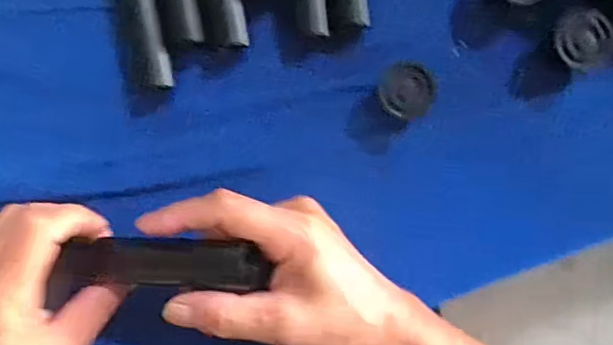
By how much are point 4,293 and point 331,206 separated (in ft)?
0.626

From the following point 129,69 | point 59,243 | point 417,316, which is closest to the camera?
point 59,243

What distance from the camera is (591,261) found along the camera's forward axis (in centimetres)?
103.3

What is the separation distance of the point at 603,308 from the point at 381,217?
906mm

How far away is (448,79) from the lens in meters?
0.356

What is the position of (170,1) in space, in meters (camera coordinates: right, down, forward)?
(-0.083, -0.105, 0.336)

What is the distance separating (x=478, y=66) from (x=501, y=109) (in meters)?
0.034

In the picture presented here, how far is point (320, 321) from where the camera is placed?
28.9 cm

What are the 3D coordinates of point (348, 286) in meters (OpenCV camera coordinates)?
(0.023, 0.060, 0.295)

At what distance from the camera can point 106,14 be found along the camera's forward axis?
0.353 m

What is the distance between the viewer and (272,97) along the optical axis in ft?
1.177

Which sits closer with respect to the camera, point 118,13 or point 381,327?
point 381,327

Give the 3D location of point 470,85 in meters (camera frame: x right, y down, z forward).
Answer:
(0.108, -0.057, 0.353)

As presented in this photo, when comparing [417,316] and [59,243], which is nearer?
[59,243]

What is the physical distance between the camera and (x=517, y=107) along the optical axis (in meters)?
0.358

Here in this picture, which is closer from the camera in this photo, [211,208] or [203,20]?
[211,208]

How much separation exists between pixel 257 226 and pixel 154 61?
0.435ft

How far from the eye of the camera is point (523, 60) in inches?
13.46

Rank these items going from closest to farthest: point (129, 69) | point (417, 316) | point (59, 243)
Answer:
point (59, 243) → point (417, 316) → point (129, 69)

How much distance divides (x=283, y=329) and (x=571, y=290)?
953 millimetres

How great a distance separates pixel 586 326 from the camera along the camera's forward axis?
1.069 meters

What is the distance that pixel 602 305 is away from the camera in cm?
105.6

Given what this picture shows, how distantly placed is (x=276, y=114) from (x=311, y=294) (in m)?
0.129
